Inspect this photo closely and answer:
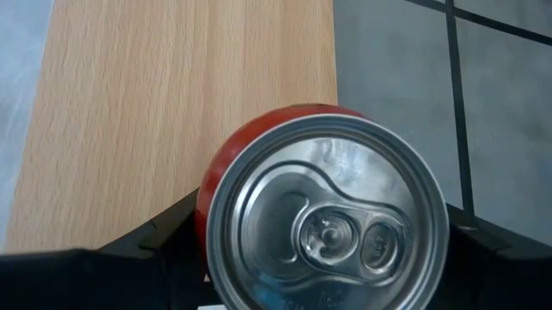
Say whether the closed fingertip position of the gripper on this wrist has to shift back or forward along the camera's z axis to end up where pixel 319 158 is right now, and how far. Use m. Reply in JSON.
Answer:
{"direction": "back", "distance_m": 0.040}

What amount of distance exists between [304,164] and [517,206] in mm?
1722

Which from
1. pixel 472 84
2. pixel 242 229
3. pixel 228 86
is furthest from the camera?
pixel 472 84

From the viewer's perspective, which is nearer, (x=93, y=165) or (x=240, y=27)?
(x=93, y=165)

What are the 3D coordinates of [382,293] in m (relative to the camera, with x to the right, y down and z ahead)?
(0.027, 0.034, 0.068)

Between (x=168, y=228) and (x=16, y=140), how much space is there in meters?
0.318

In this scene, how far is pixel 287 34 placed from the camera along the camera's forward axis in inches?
8.71

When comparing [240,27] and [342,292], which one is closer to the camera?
[342,292]

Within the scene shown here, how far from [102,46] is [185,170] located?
98mm

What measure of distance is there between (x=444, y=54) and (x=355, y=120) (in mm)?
1658

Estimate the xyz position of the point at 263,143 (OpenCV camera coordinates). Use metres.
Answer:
(-0.003, -0.003, 0.068)

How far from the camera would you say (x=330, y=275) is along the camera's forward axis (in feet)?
0.221

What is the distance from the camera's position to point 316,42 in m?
0.227

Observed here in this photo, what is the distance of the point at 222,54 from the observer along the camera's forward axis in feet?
0.663

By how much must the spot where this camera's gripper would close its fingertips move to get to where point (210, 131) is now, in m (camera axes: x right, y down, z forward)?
(-0.053, -0.035, 0.079)

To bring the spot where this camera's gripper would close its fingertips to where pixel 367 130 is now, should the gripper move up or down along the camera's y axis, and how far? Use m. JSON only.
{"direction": "up", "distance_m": 0.025}

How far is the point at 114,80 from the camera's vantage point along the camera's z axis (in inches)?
6.98

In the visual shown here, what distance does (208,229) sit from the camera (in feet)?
0.219

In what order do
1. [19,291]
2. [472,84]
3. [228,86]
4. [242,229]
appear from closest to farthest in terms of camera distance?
[19,291] < [242,229] < [228,86] < [472,84]

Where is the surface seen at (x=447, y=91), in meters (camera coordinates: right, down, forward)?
(0.844, -0.311, 1.355)

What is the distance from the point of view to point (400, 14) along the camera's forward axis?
1.384 meters

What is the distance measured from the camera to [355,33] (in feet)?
4.183

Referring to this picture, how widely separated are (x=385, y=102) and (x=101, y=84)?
1230 mm

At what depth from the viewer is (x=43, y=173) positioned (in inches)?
6.15

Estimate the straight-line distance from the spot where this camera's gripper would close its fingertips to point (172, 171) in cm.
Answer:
10.1

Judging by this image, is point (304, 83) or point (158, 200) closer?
point (158, 200)
